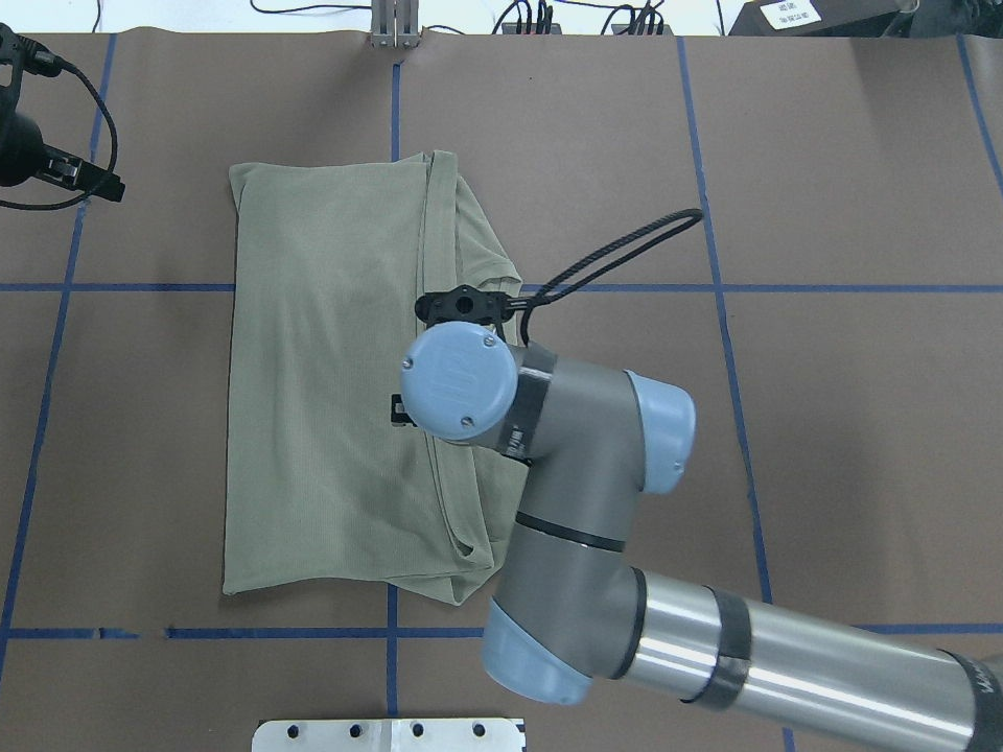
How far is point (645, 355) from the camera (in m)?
0.868
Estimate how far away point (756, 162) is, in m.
0.971
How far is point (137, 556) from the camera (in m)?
0.784
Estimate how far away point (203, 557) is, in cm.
78.5
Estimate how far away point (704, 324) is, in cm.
88.8
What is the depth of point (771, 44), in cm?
103.9
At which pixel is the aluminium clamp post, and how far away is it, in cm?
(394, 22), 99.0 cm
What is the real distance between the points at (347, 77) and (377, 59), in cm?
5.1
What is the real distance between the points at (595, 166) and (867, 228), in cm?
35.3
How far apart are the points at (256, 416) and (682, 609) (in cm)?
51.6
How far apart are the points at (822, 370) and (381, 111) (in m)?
0.645
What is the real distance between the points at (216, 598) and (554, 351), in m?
0.468
